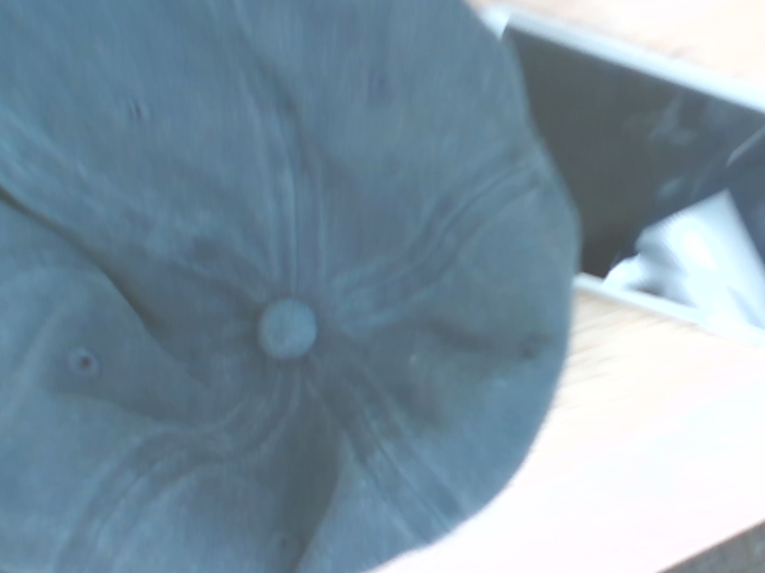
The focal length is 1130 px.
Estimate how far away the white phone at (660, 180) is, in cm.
31.2
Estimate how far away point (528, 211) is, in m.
0.268
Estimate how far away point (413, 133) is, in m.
0.275
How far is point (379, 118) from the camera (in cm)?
28.1
